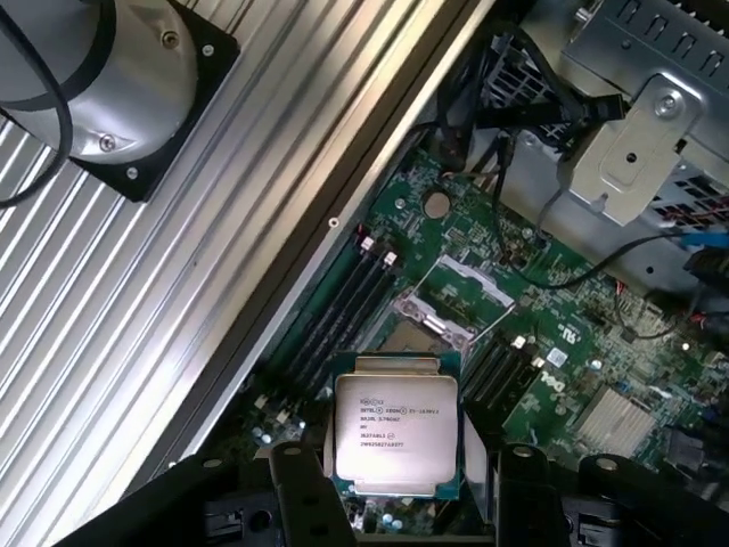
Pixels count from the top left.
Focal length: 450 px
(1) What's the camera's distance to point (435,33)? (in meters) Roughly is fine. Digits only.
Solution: 0.20
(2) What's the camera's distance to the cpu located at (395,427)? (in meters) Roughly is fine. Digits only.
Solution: 0.14
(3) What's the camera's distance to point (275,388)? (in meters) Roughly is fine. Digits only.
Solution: 0.36
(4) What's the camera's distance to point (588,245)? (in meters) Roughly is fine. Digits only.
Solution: 0.36
